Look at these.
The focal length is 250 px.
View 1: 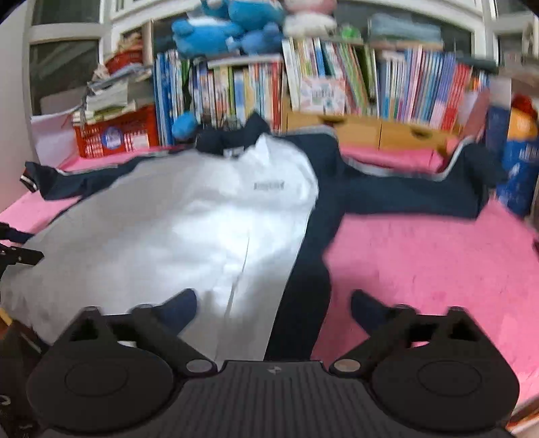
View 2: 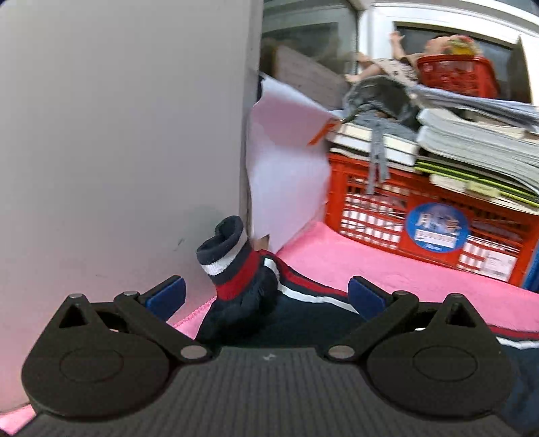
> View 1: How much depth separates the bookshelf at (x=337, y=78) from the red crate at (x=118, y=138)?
Approx. 0.118 m
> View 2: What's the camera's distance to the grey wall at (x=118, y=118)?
Approx. 0.127 m
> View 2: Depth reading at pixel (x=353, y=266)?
Approx. 0.310 m
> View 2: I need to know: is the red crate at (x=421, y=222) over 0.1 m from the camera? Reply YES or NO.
YES
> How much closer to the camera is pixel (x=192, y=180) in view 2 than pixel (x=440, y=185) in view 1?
0.154 m
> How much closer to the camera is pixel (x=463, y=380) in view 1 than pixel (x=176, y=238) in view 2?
0.152 m
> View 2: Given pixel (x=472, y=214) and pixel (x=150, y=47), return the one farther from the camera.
Pixel (x=472, y=214)
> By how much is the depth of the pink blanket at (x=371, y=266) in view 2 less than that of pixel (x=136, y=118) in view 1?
0.280 m
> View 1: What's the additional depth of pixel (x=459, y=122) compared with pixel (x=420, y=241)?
Approx. 0.238 m
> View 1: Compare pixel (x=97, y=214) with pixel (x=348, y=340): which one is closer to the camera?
Pixel (x=348, y=340)
